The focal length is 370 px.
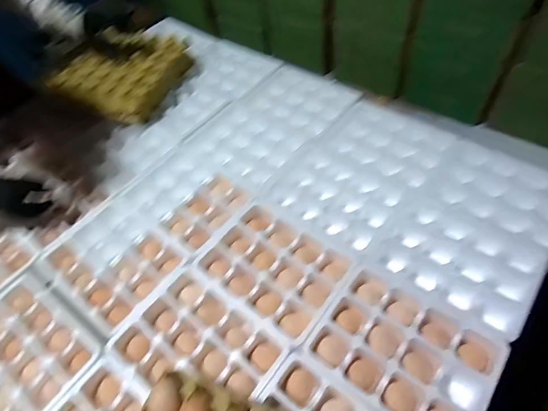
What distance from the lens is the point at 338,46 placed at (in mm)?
973

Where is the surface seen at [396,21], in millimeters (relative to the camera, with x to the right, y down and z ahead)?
(280, -419, 846)

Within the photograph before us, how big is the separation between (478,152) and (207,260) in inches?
23.11

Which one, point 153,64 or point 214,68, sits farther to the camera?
point 214,68

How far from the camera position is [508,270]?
0.63m

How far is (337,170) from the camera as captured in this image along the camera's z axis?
0.79 meters

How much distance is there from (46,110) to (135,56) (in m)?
0.27

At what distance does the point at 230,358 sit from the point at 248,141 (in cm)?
49.5

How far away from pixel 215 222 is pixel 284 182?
0.17 meters

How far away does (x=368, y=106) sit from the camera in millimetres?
916

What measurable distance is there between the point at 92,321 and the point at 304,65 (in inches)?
35.41

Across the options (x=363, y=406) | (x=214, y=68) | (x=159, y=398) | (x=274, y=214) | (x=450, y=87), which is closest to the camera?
(x=159, y=398)

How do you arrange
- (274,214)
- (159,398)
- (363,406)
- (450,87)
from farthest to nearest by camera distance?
(450,87) → (274,214) → (363,406) → (159,398)

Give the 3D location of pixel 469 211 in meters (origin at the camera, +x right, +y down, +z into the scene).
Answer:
(0.368, 0.011, 0.699)

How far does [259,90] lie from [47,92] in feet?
1.80

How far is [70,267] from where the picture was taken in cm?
69.5

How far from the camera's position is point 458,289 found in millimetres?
643

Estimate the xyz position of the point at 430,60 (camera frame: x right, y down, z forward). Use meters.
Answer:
(0.365, -0.340, 0.868)

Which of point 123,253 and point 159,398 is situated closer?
point 159,398

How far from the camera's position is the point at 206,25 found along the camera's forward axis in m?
1.15

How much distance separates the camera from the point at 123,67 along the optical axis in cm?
93.4

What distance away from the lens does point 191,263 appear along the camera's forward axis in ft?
2.24
